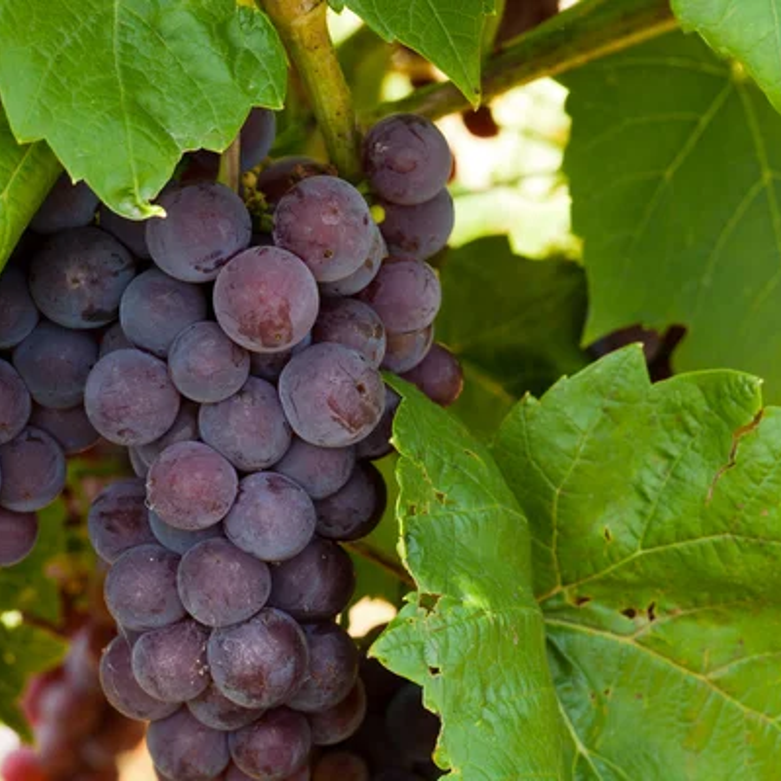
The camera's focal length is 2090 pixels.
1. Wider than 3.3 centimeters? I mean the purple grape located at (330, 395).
no
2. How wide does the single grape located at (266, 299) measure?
roughly 1.7 centimeters
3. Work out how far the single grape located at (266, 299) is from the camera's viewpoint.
roughly 34.5 centimeters
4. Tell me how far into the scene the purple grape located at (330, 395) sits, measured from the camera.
roughly 34.9 centimeters
